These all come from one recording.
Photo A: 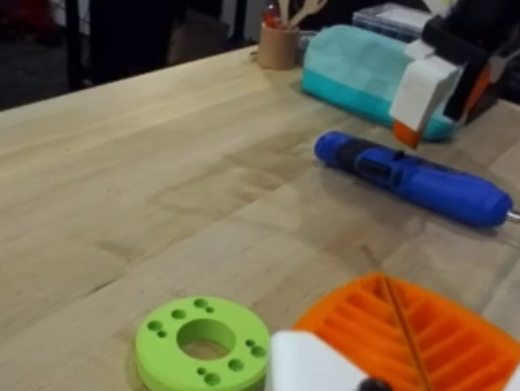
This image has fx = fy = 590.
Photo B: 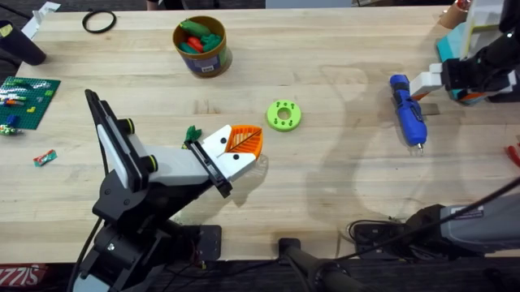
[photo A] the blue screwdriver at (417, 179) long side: 196mm.
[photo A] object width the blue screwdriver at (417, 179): 44mm.
